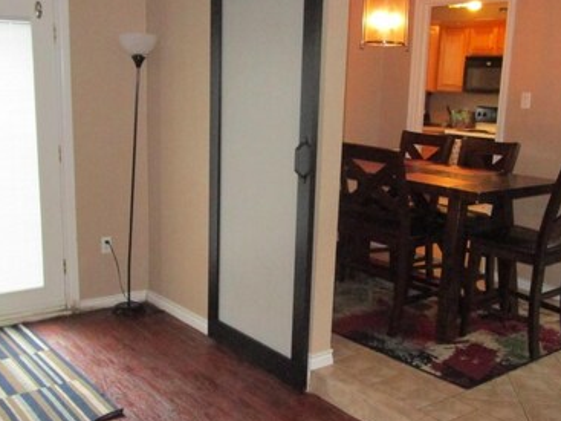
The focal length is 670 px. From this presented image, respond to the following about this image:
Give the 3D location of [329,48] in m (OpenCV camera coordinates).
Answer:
(0.22, -0.71, 2.97)

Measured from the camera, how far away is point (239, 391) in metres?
3.24

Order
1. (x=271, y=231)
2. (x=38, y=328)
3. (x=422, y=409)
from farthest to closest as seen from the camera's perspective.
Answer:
(x=38, y=328) → (x=271, y=231) → (x=422, y=409)

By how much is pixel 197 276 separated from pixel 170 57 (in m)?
1.32

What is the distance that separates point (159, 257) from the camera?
4391 millimetres

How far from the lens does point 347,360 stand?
131 inches

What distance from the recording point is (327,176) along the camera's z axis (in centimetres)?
309

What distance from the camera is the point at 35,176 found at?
13.1 ft

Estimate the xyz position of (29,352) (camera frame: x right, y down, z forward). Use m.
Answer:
(-1.37, 0.78, 3.65)

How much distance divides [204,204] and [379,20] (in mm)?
1491

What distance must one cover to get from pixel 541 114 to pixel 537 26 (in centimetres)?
57

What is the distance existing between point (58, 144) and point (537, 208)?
3133 mm

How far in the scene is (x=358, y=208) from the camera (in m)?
3.73

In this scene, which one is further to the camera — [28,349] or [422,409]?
[28,349]

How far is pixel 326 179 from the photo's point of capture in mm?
3088

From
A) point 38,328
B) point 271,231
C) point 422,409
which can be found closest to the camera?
point 422,409

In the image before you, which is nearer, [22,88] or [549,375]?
[549,375]

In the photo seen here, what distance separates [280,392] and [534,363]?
1281 millimetres

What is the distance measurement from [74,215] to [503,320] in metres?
2.64

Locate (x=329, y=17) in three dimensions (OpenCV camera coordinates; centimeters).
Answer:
(21, -84, 295)

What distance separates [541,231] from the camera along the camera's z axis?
3.21 m

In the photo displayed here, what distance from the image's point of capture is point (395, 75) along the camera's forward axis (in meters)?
5.62

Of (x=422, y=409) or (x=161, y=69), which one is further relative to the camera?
(x=161, y=69)
